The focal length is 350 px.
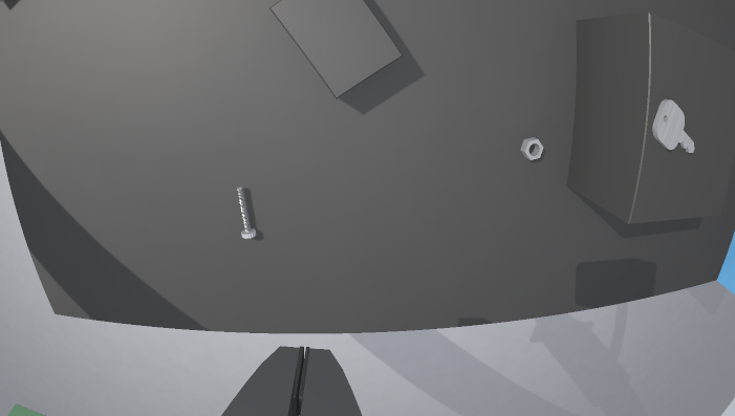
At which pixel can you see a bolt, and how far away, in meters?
[247, 230], 0.218 meters

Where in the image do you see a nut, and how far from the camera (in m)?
(536,151), 0.217 m

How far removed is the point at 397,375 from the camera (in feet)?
3.800

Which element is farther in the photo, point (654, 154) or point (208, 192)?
point (208, 192)

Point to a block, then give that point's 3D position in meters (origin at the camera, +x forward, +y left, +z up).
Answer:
(337, 30), at (0.166, 0.014, 0.091)

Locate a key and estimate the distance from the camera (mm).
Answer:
(671, 127), 143 mm

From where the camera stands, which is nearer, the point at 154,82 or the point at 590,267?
the point at 154,82

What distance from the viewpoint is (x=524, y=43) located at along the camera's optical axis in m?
0.195

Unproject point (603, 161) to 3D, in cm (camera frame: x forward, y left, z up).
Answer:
(18.7, -14.7, 3.0)

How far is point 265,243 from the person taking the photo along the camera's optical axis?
23.0 cm

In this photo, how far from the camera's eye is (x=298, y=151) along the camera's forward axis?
20.9 cm

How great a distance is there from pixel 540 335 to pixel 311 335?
32.71 inches

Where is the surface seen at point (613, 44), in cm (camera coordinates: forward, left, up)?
(15.9, -14.6, 9.6)

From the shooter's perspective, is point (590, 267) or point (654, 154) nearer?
point (654, 154)

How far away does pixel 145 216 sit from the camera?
0.705ft

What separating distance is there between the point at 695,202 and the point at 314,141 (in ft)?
0.847

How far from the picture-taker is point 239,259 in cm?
23.2

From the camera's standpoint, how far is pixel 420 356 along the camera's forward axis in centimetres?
113.1

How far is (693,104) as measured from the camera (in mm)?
142

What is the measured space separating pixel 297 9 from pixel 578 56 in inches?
7.13

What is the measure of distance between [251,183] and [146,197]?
79 millimetres
